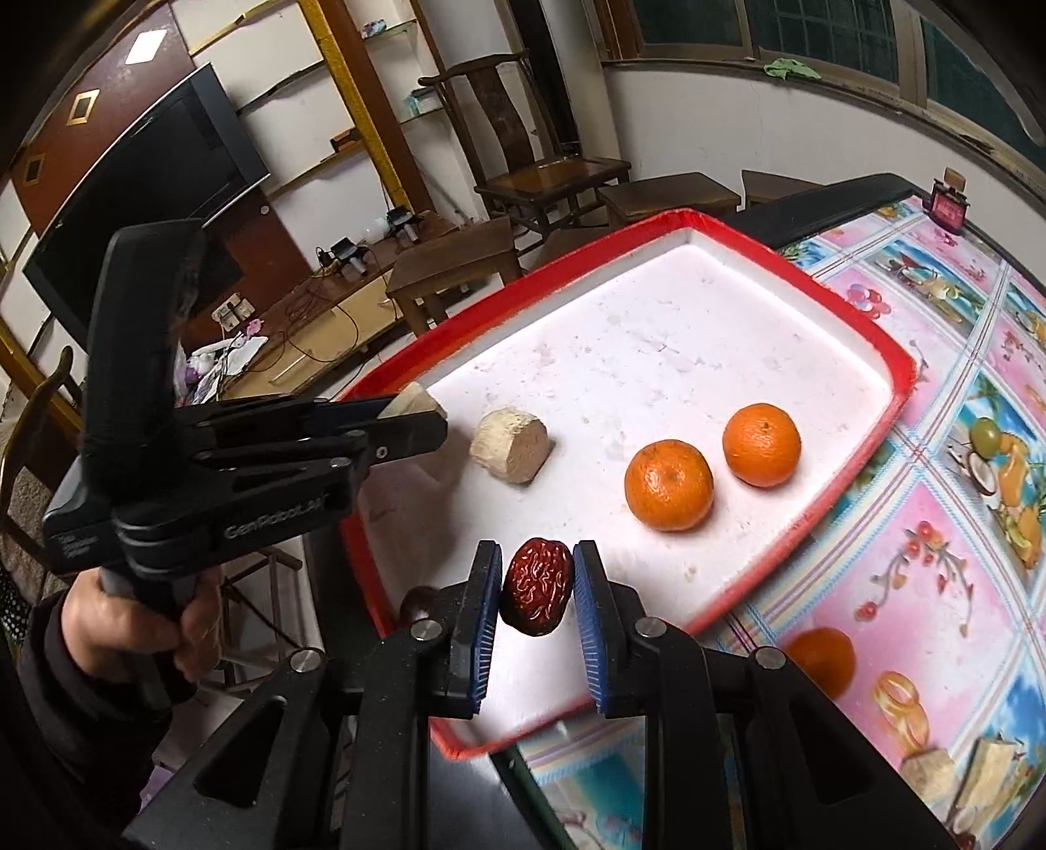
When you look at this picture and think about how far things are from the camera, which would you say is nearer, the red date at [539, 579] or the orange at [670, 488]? The red date.
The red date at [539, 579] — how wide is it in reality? Roughly 1.9 centimeters.
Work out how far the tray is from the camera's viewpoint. Roughly 22.8 centimeters.
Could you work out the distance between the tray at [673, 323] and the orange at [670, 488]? Roughly 12.9 centimeters.
